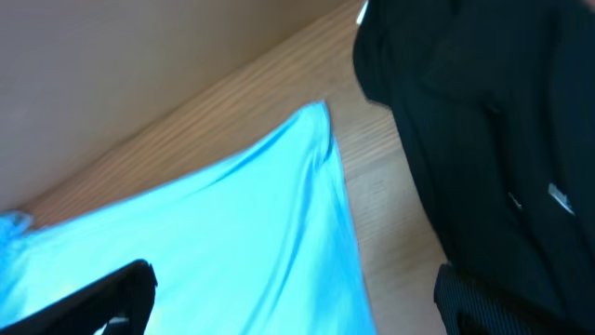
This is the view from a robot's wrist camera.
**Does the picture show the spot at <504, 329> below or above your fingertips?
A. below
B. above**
A.

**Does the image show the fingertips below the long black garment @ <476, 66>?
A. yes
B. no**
A.

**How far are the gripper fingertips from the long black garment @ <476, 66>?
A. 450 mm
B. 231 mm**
B.

